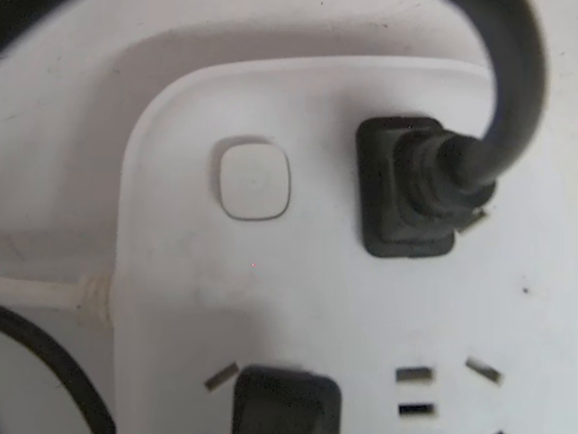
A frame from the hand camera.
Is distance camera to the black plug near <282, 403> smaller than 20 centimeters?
Yep
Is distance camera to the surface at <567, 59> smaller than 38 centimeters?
Yep
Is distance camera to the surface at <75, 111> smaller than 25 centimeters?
Yep
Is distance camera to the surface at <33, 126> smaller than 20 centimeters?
Yep
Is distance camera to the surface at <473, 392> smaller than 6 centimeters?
Nope
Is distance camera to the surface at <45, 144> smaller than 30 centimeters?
Yep
